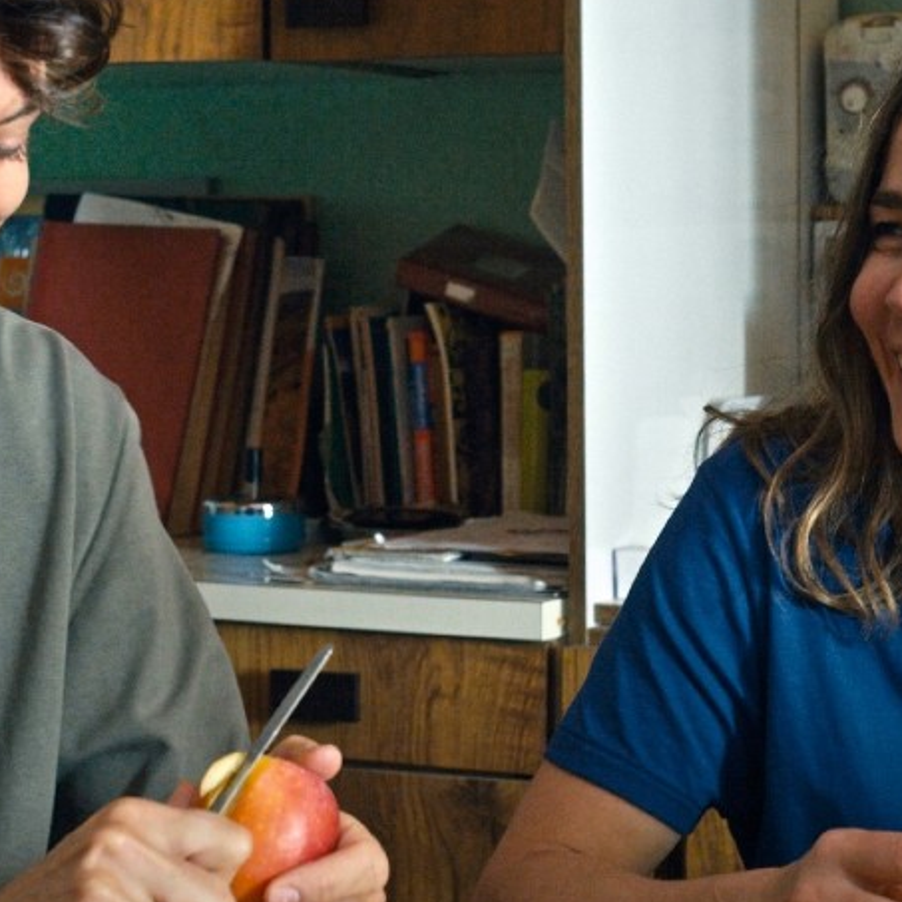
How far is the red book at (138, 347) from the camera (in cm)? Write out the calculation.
Opposite edges: (214, 231), (164, 522)
Real span: about 38.8 cm
Span in pixels = sqrt((214 - 164)^2 + (522 - 231)^2) = 295 px
Focal length: about 2400 px
Depth = focal length * real span / span in pixels = 2400 * 38.8 / 295 = 315.7 cm
